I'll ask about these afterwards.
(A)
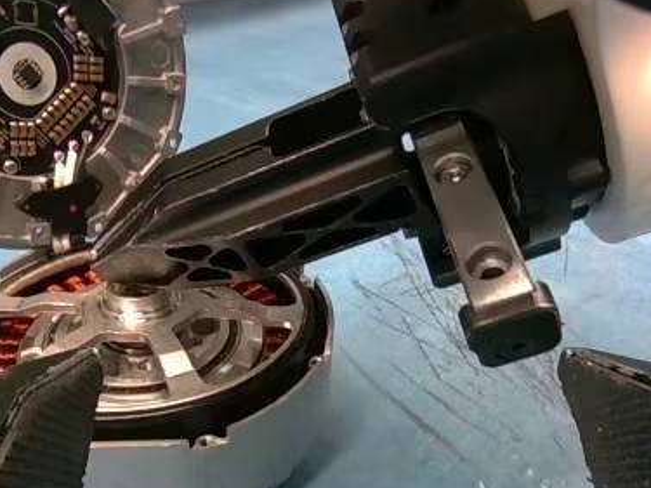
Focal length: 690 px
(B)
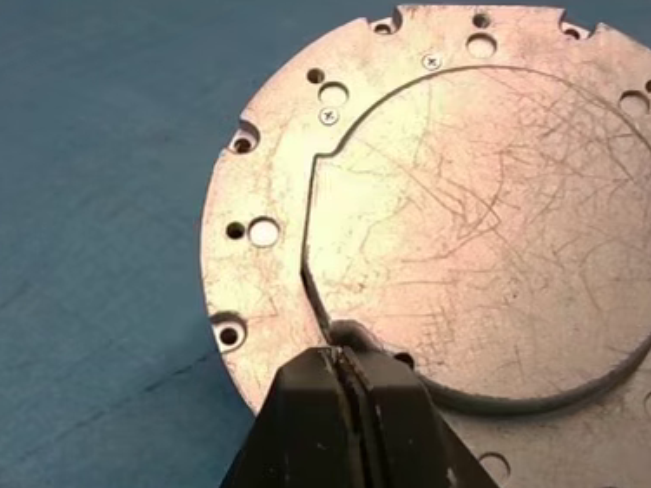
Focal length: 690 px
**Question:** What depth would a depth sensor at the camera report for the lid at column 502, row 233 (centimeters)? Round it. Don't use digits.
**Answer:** twelve centimetres

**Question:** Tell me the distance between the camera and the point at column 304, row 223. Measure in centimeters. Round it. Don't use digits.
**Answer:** twelve centimetres

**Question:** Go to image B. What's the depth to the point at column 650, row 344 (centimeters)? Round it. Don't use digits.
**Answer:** eleven centimetres

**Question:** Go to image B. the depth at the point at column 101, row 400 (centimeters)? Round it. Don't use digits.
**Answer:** fourteen centimetres

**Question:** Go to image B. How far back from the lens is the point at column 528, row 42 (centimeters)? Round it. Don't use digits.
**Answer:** fourteen centimetres

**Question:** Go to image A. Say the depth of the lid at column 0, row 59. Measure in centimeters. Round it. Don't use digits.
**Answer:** seventeen centimetres

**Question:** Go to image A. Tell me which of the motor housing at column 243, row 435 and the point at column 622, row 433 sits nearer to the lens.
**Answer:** the point at column 622, row 433

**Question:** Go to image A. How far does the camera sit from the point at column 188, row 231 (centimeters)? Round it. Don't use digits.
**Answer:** fifteen centimetres

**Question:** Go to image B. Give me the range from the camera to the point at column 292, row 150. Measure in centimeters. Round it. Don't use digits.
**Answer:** thirteen centimetres

